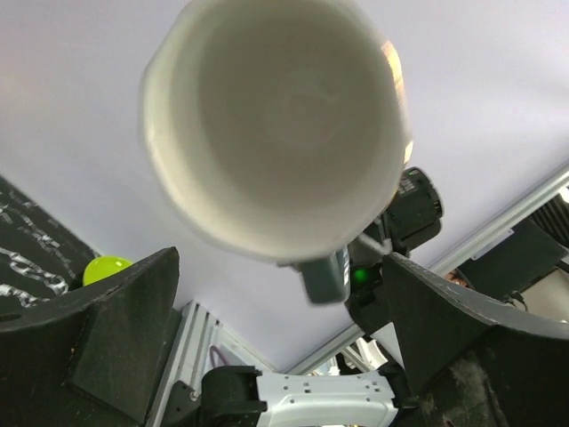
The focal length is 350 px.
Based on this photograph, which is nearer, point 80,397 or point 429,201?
point 80,397

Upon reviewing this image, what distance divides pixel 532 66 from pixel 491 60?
8.1cm

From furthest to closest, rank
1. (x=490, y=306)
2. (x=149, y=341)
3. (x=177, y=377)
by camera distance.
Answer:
(x=177, y=377)
(x=149, y=341)
(x=490, y=306)

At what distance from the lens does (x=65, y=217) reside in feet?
1.96

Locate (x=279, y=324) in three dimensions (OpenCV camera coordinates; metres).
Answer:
(-0.014, 0.244, 0.785)

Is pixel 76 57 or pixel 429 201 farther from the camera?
pixel 76 57

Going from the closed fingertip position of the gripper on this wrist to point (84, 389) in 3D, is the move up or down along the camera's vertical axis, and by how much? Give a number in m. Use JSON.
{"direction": "down", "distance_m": 0.019}

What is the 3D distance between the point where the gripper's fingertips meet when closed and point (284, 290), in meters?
0.62

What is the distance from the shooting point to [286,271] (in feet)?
2.42

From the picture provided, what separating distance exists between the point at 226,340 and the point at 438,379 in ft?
2.29

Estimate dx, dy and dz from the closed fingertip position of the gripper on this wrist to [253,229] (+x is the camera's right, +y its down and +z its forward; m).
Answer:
(-0.009, -0.015, -0.035)

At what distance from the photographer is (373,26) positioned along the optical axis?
56.3 cm

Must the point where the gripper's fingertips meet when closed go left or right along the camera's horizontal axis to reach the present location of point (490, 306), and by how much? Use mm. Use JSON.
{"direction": "right", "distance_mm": 55}

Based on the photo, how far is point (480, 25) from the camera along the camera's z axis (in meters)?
0.58

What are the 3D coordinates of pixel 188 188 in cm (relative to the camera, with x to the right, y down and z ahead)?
(-3.1, -0.9, 10.8)

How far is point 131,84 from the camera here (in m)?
0.58

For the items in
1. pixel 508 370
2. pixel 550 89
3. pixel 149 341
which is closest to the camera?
pixel 508 370

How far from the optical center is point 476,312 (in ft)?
0.28

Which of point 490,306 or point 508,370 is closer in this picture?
point 508,370

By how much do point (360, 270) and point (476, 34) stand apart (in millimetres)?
508

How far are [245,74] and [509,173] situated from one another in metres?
0.74

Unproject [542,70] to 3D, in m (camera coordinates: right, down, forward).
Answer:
(0.461, -0.262, 0.615)

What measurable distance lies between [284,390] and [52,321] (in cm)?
42.1

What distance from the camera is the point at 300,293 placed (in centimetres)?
75.7

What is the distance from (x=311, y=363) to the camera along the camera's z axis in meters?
0.80

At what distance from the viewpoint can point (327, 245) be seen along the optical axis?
110mm

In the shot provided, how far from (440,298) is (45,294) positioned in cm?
53.2
